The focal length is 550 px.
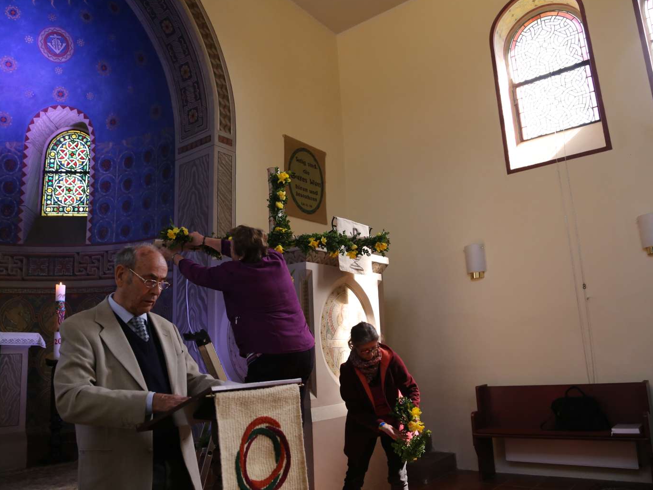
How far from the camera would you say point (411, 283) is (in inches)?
276

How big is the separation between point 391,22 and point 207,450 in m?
6.51

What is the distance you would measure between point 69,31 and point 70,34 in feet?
0.13

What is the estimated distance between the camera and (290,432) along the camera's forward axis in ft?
7.31

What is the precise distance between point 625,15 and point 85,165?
286 inches

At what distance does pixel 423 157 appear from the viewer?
23.7 ft

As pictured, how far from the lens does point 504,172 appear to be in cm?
651

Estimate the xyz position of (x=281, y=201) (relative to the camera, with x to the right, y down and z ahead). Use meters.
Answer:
(-0.39, -0.38, 4.76)

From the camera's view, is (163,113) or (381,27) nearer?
(163,113)

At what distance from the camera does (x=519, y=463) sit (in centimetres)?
579

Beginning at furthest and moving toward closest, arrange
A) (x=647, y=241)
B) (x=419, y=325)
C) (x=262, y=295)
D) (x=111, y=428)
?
(x=419, y=325) > (x=647, y=241) > (x=262, y=295) > (x=111, y=428)

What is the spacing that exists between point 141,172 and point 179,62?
5.06ft

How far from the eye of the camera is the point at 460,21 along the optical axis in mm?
7223

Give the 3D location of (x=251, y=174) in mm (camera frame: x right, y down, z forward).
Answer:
(-880, -819, 6392)

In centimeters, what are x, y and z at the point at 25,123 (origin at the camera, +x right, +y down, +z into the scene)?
(-414, -167, 753)

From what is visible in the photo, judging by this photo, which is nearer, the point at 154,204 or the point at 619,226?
the point at 619,226

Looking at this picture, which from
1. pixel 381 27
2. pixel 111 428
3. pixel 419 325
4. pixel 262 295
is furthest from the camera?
pixel 381 27

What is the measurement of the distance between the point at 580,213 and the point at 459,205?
55.3 inches

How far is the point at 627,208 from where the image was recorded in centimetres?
564

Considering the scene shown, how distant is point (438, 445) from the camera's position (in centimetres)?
643

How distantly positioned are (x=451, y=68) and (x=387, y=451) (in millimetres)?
5159

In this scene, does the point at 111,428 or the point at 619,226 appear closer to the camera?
the point at 111,428

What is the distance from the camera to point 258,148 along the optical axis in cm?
656
